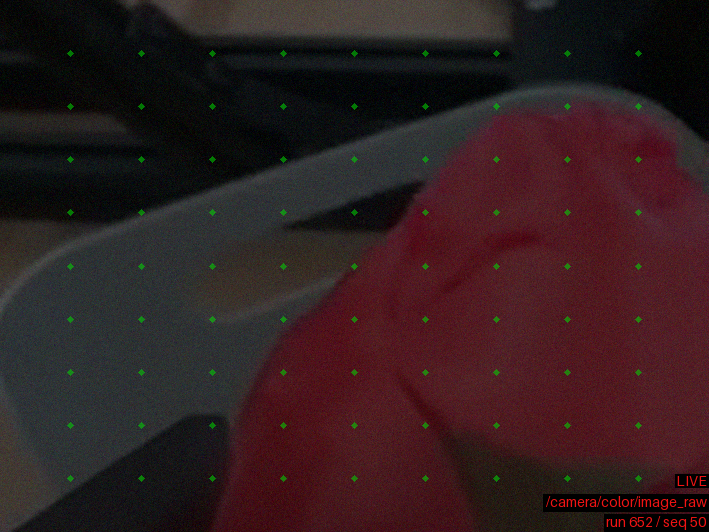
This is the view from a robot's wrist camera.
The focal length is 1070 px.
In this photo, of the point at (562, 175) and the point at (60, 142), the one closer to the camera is the point at (562, 175).
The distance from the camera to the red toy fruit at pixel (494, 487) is 7 cm.
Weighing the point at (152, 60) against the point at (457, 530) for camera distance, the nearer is the point at (457, 530).
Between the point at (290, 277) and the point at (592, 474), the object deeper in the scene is the point at (290, 277).
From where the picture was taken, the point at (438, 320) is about 8 cm away.
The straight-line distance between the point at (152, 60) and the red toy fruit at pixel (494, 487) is 23 cm.
